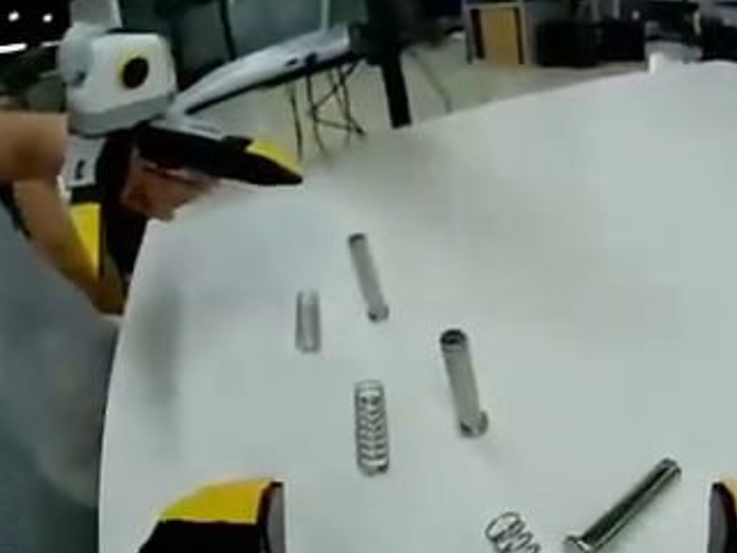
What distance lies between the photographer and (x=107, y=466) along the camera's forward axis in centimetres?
26.7

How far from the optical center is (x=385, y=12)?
68.4 cm

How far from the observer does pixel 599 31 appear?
163.37 inches

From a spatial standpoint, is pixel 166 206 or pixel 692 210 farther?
pixel 166 206

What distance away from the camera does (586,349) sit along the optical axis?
251 millimetres

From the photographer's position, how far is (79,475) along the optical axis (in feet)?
0.892

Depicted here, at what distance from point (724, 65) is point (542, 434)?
43.04 inches

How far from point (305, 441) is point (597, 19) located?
533.4 centimetres

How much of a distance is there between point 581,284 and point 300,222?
0.973 feet

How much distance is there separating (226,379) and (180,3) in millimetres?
5988

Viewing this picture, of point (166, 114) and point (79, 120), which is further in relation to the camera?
point (166, 114)

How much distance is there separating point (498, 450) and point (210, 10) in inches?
236.34

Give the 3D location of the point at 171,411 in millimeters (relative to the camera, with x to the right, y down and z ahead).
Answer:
(-134, 86, 297)

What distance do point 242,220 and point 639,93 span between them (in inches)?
25.24

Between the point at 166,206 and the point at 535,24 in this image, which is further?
the point at 535,24

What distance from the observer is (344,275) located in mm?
389

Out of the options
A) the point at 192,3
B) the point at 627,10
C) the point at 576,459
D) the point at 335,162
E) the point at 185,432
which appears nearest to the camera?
the point at 576,459

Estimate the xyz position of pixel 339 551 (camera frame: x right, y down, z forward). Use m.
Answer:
(-0.018, 0.118, 0.190)

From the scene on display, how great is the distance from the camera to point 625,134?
521 millimetres

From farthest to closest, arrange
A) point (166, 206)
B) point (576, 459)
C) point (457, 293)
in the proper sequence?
1. point (166, 206)
2. point (457, 293)
3. point (576, 459)

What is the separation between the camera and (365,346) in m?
0.305

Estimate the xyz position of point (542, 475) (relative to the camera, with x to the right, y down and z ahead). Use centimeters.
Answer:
(7.4, 8.9, 19.4)

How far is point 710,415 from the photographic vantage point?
185 mm
